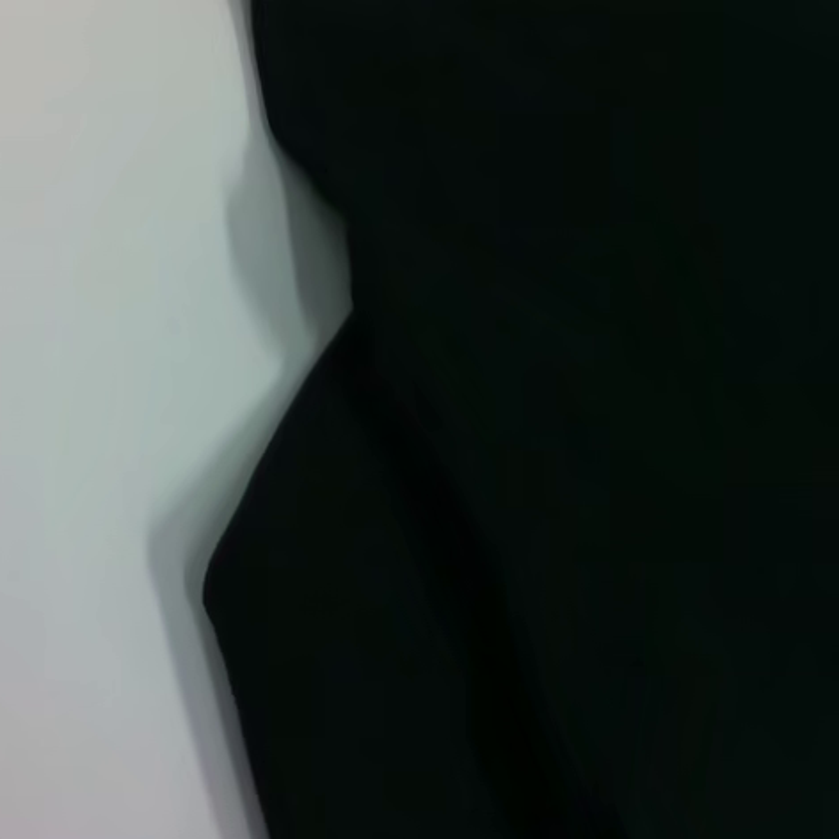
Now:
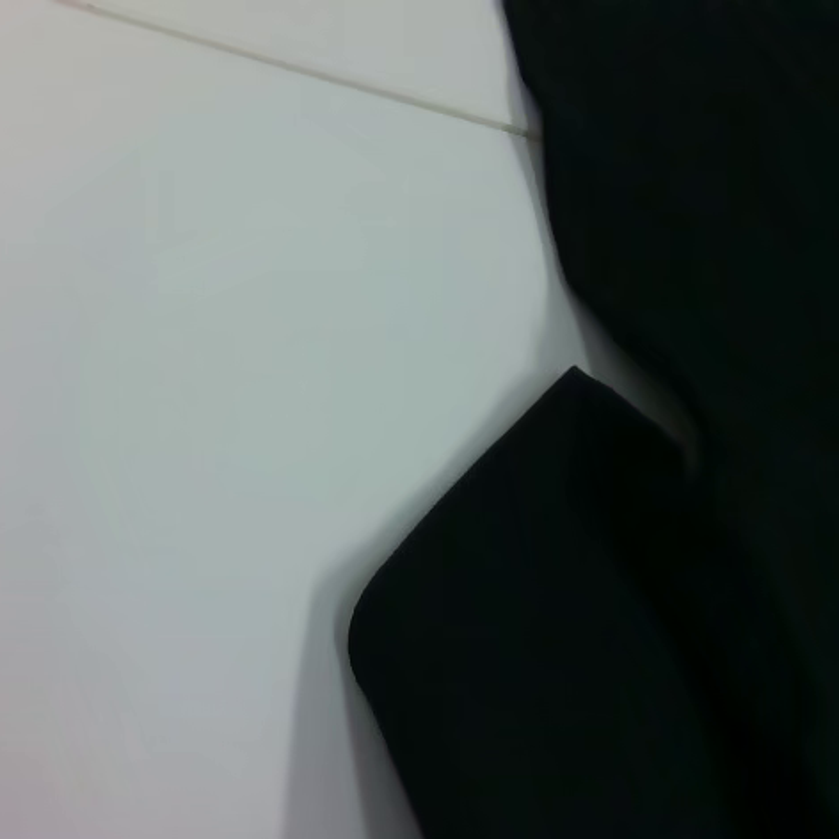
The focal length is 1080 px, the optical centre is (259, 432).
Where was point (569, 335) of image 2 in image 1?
[276, 192]
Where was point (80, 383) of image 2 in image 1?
out of view
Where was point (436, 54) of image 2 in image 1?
out of view
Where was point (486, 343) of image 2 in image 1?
[172, 207]
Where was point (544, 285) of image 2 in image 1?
[248, 135]
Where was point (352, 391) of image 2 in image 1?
out of view
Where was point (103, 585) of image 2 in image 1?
out of view
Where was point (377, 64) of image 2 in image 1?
out of view
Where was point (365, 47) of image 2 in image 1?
out of view
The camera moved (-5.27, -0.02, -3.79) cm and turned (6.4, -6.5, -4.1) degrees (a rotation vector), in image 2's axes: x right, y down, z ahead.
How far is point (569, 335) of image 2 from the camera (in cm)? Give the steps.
Match in image 1: (276, 192)
Lens distortion: small
Corrected for the turn = (276, 192) rotated by (-6.4, 6.5, 4.1) degrees = (411, 321)
Disparity in x = 411 - 569 = -158 px
Pixels from centre = 411 - 259 = 152 px
Depth = (focal length * move right - pixels from centre * move ahead) / disparity = (1080 * (-5.27) - 152 * (-3.79)) / (-158) = (-5691.6 - (-576.08)) / (-158) = -5115.52 / (-158) = 32.4 cm
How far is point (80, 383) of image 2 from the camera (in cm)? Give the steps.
Match in image 1: out of view, so can't triangulate
Depth by eye ≈ 26.2 cm
